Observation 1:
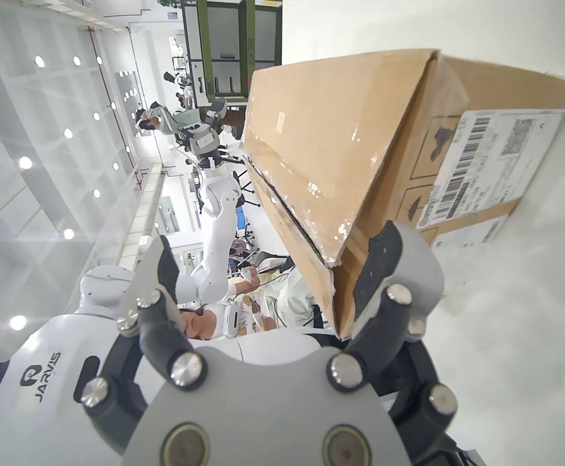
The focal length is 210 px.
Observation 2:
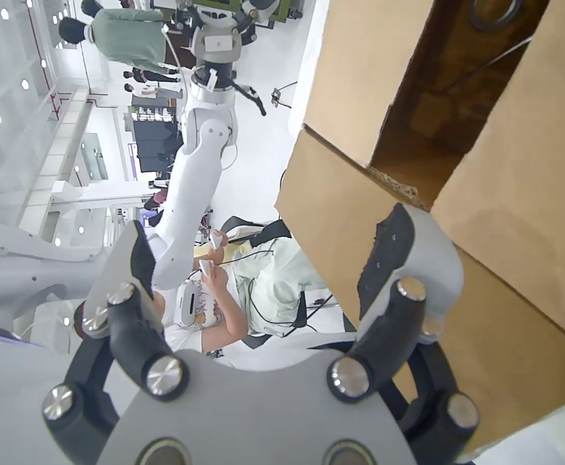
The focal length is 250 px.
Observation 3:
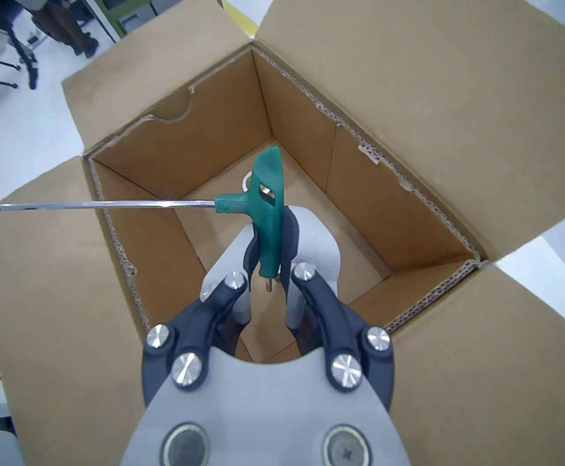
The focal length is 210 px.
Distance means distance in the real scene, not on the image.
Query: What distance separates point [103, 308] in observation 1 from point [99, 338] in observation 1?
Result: About 135 millimetres, straight-line.
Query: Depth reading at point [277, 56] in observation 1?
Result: Point [277, 56] in observation 1 sits about 1703 millimetres away.
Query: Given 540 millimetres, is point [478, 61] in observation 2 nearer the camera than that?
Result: yes
